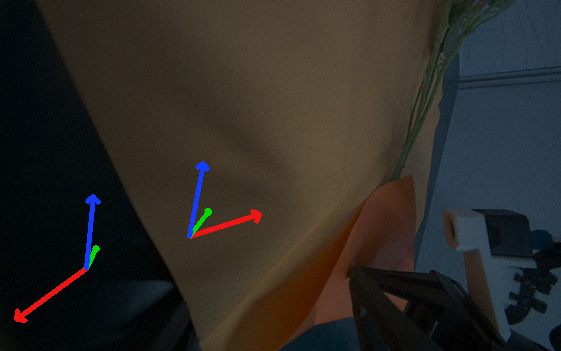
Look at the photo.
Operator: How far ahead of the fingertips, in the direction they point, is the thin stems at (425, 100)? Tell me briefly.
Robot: 205 millimeters from the fingertips.
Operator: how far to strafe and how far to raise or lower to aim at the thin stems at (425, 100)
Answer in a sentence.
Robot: 198 millimeters right and 48 millimeters up should do it.
